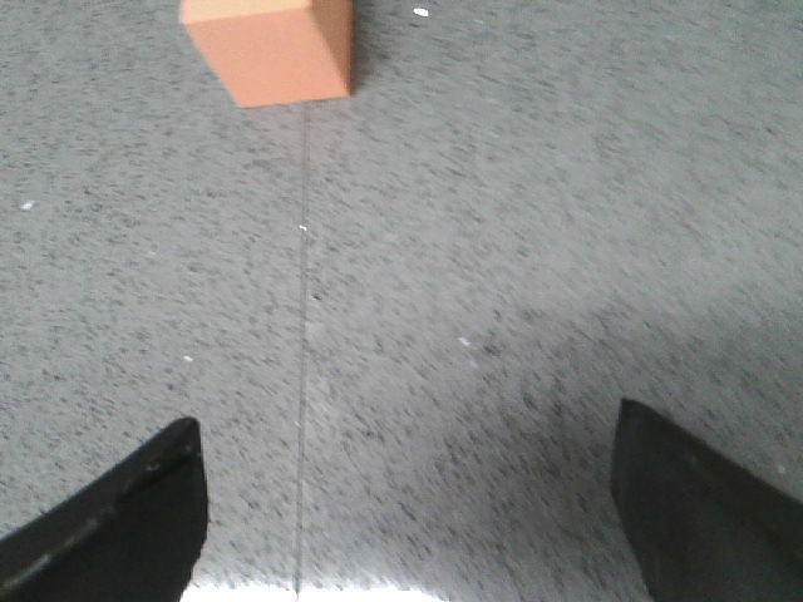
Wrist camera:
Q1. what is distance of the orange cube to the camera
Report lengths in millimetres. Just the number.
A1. 287

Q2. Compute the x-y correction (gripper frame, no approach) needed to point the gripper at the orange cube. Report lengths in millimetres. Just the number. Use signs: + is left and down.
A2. [+62, -72]

